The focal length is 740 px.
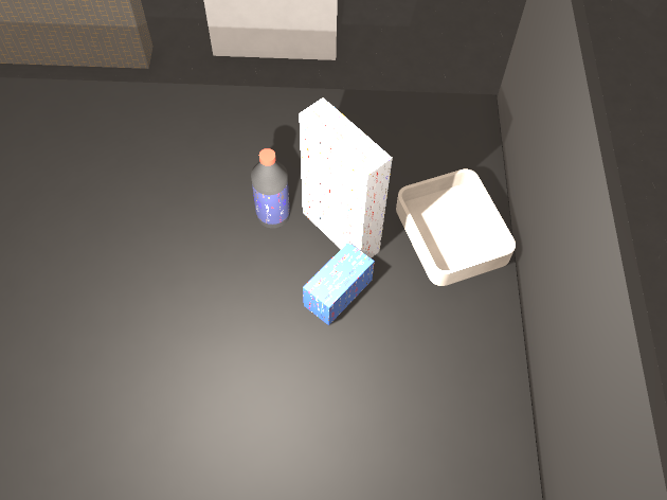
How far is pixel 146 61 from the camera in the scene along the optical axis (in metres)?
2.792

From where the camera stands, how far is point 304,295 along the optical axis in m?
1.389

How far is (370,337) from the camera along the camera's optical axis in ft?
4.595

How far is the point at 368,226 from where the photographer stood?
136.5 centimetres

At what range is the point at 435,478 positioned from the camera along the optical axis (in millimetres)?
1266

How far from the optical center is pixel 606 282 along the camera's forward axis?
1.014 meters

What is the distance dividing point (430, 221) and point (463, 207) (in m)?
0.081

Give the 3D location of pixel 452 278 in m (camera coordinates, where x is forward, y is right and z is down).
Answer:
(1.440, 0.233, 0.055)

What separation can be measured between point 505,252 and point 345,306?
33.2 cm

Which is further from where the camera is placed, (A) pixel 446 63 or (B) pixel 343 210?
(A) pixel 446 63

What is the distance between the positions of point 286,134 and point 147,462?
75.5 centimetres

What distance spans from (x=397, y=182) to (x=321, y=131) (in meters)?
0.369

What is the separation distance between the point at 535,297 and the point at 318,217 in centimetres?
45.2

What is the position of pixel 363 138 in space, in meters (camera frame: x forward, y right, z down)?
(1.252, 0.051, -0.188)

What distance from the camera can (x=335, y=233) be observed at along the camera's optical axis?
4.827 feet

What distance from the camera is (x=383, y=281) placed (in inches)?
57.59

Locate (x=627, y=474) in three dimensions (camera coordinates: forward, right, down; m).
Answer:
(0.918, 0.373, 0.284)

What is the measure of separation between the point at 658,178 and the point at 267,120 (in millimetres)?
1610

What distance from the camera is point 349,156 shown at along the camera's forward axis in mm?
1232
